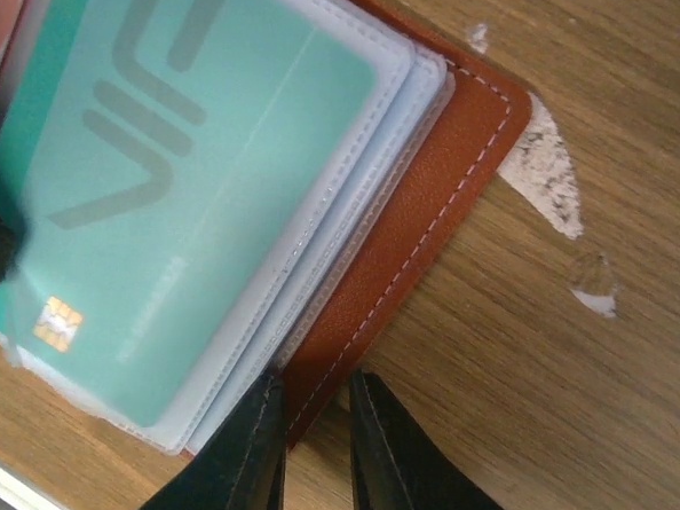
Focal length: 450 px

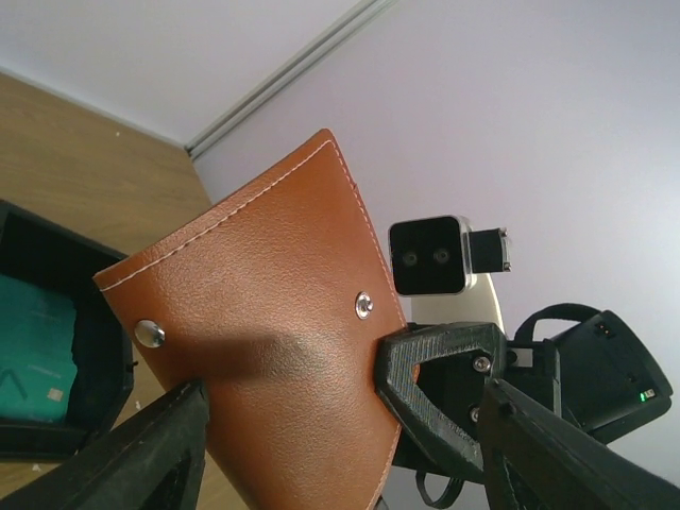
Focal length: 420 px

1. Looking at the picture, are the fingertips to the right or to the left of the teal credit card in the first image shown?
right
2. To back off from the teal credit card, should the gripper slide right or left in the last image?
right
